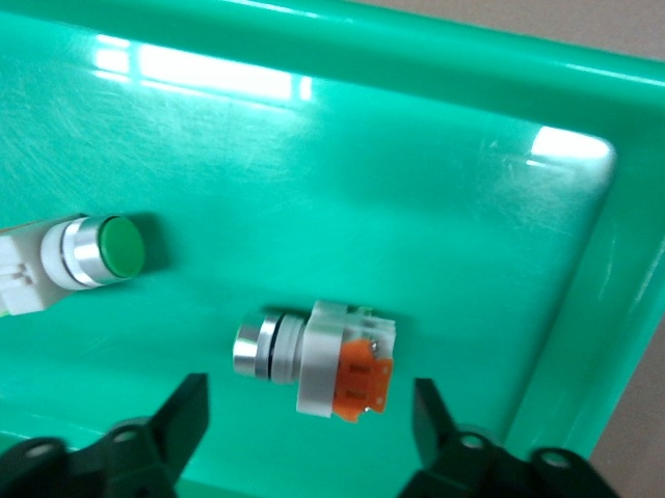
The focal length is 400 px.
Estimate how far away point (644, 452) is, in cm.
18.6
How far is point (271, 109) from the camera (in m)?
0.15
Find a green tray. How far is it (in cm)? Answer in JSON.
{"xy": [377, 158], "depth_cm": 15.3}
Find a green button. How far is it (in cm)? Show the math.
Location: (121, 243)
Edge pixels: (121, 217), (121, 277)
Span in the image = 277 - 217 = 60 px
True span ≈ 2.4 cm
Distance from the camera = focal length * true span / span in the image = 400 * 2.4 / 60 = 16.0 cm
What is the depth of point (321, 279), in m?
0.17
